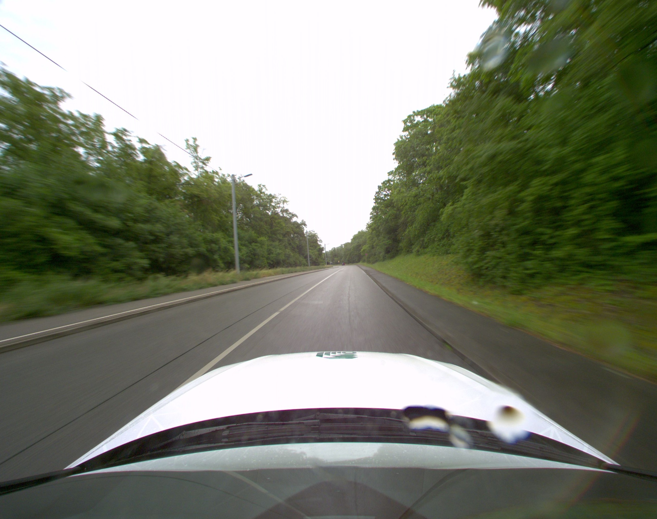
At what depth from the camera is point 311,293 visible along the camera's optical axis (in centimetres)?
1128

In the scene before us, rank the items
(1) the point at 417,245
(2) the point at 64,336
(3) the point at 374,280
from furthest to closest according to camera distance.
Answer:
(1) the point at 417,245 → (3) the point at 374,280 → (2) the point at 64,336

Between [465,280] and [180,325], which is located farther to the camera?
[465,280]

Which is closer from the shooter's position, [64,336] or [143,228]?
[64,336]

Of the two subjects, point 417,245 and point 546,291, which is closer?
point 546,291

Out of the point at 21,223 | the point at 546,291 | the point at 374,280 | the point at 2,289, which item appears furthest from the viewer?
the point at 374,280

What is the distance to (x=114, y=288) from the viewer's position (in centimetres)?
1000

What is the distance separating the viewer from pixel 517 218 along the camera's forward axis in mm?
8709

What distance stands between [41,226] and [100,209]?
9.09 ft

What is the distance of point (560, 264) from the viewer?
7563mm

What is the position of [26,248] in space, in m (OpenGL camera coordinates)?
(-10.28, 0.33, -8.25)

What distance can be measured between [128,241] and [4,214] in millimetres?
4644

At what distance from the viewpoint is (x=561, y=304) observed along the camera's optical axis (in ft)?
20.0

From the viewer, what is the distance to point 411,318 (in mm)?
6130

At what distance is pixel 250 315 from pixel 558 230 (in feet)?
29.4

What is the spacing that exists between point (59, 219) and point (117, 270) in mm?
2889

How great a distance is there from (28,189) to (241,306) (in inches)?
417

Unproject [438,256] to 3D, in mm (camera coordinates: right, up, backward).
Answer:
(8688, 124, -20321)

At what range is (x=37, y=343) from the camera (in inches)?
186

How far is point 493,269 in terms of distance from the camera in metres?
10.1

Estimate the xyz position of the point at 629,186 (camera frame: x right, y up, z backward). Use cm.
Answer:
(695, 165, -577)

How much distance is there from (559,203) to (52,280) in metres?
16.7

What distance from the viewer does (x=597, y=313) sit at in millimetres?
5179
